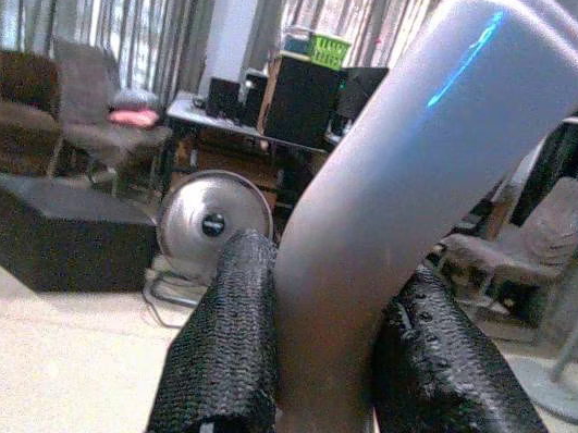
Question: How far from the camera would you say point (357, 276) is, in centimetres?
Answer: Somewhere near 7 cm.

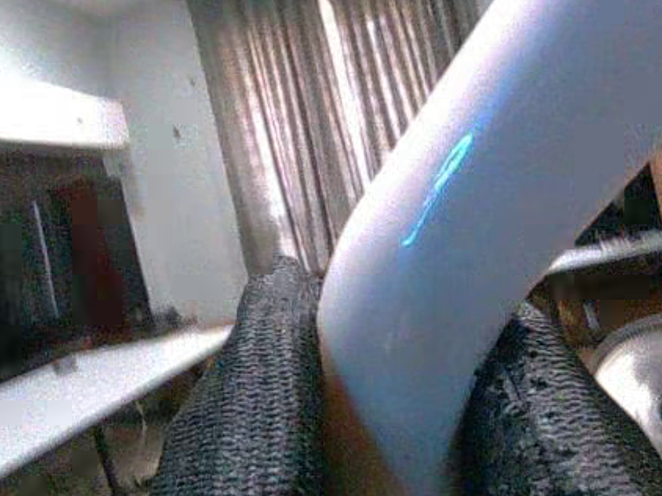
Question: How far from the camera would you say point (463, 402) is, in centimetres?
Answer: Somewhere near 7 cm.

